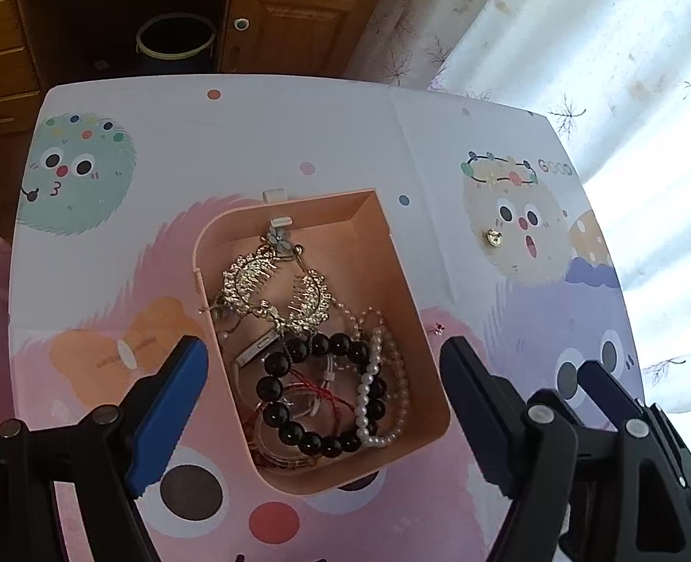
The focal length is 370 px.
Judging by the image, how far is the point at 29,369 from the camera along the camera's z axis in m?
0.180

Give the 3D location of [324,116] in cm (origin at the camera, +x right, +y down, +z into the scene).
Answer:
(-1.9, -15.8, 32.7)

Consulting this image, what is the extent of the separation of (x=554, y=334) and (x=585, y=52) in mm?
430

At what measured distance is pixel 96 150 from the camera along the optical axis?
23.9 centimetres

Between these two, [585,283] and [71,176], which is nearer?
[71,176]

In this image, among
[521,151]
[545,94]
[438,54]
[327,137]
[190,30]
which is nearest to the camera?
[327,137]

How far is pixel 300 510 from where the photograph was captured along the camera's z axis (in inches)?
8.67

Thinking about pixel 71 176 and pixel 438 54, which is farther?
pixel 438 54

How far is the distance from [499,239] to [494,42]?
35.5cm

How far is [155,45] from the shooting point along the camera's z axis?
794 mm

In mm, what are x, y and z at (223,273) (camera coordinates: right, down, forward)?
(-81, -4, 235)

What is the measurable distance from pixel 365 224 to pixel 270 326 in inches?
4.10

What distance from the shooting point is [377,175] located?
0.326m

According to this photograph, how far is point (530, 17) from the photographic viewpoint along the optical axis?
400 millimetres

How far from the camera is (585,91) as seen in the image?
0.410 m

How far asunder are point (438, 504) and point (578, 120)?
1.757 feet

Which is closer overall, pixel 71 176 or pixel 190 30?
pixel 71 176

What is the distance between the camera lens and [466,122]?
401 millimetres

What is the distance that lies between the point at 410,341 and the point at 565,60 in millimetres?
529

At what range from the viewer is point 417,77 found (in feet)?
2.137

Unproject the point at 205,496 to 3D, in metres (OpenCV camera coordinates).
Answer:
(-0.090, 0.148, 0.203)

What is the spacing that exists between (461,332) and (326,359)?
131 millimetres

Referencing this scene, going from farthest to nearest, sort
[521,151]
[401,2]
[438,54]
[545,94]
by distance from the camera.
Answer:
[401,2]
[438,54]
[545,94]
[521,151]
